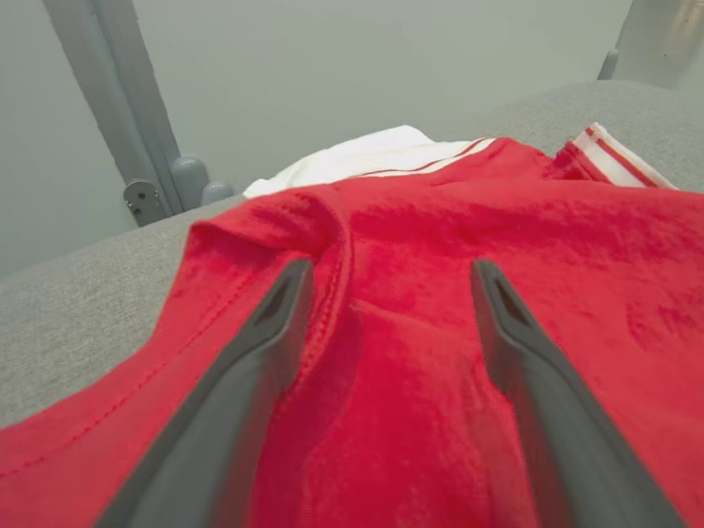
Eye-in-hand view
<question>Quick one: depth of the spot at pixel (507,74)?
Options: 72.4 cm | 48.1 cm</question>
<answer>72.4 cm</answer>
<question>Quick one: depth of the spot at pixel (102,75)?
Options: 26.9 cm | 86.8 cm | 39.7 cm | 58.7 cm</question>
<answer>39.7 cm</answer>
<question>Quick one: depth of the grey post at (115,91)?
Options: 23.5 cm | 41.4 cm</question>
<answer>41.4 cm</answer>
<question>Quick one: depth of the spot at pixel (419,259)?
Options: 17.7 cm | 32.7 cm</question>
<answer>17.7 cm</answer>
